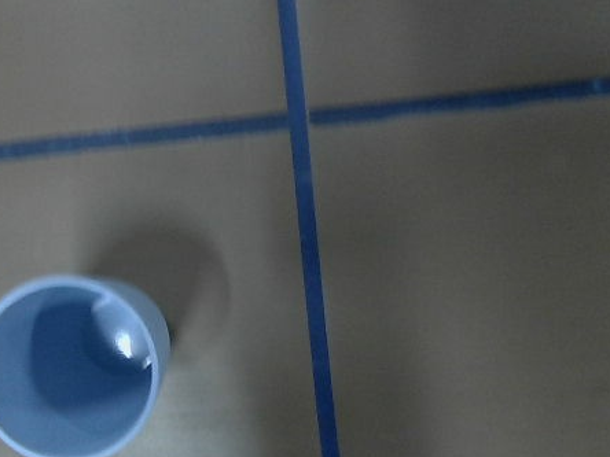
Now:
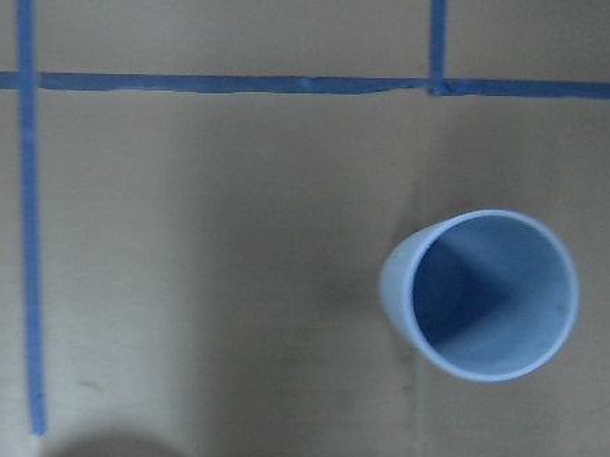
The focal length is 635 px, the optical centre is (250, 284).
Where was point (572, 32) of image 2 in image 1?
out of view
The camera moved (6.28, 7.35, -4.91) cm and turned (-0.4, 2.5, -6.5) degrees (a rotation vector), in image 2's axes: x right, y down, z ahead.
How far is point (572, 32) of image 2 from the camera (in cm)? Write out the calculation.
Same point in image 1: out of view, so can't triangulate
Depth by eye ~ 40.7 cm
